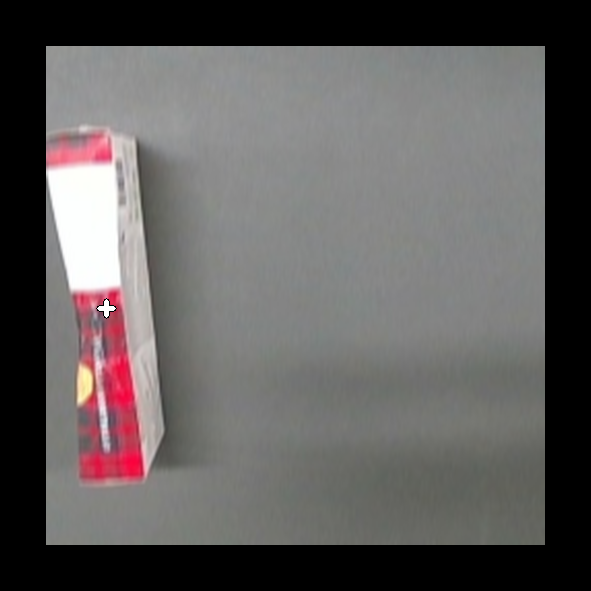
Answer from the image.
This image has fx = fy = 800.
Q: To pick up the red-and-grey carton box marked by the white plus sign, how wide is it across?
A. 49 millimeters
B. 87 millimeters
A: A. 49 millimeters
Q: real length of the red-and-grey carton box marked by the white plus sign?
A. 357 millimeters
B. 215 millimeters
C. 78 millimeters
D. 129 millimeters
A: B. 215 millimeters
